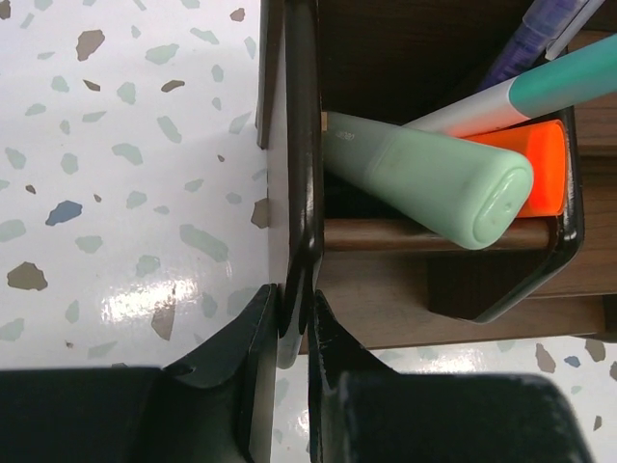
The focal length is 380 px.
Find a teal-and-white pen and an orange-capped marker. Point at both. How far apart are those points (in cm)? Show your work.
Teal-and-white pen: at (581, 76), depth ~ 8.5 cm
Orange-capped marker: at (541, 142), depth ~ 9.4 cm
Gap in the image plane ~ 1.3 cm
Depth gap = 9.4 - 8.5 = 0.9 cm
Distance = sqrt(gap in the image plane**2 + depth gap**2) = sqrt(1.3**2 + 0.9**2) = 1.6 cm
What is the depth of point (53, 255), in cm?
20.2
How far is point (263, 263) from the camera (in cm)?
22.1
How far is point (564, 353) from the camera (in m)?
0.246
